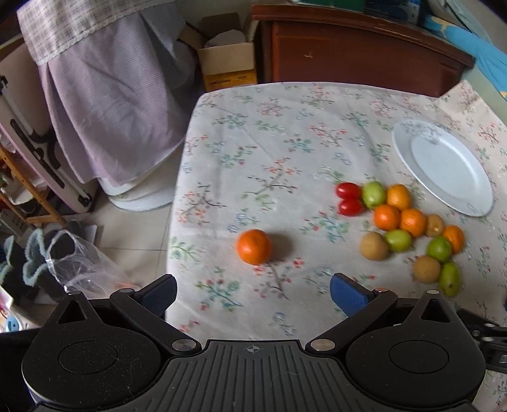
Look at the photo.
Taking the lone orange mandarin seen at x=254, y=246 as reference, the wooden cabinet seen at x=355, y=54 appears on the right side in the photo.
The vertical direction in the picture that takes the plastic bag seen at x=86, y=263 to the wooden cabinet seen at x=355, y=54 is up.
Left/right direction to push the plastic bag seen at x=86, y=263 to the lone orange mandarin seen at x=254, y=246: right.
